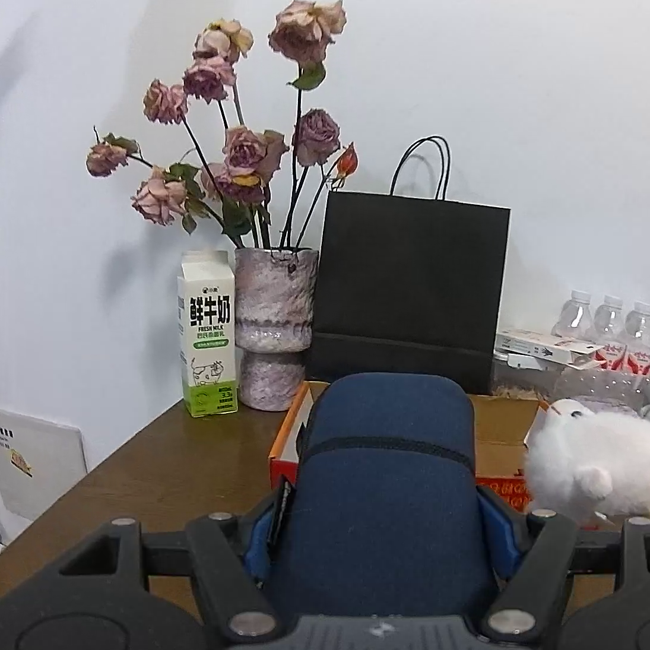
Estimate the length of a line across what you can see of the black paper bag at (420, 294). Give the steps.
Physical size ≈ 25.1 cm
Edges: (317, 282), (498, 304)
Size in pixels = √((498 - 317)² + (304 - 282)²) = 182 px
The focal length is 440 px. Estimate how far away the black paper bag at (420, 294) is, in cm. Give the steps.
Distance = focal length × physical size / size in pixels = 440 × 25.1 / 182 = 60.7 cm
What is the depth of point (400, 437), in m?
0.142
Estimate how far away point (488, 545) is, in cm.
11.7
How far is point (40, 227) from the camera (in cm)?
69.4
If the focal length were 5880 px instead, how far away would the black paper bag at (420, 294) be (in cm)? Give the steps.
Distance = focal length × physical size / size in pixels = 5880 × 25.1 / 182 = 810.9 cm
